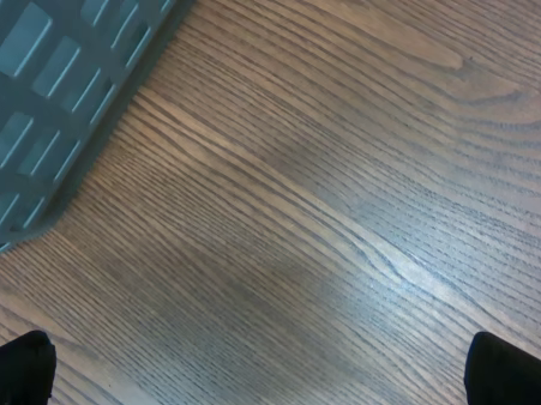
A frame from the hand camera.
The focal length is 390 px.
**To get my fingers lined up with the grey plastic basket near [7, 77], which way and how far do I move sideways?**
Left 8.9 cm

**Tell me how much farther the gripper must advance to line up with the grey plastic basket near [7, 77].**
7.7 cm

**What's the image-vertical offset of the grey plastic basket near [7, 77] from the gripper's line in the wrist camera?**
Up 5.6 cm

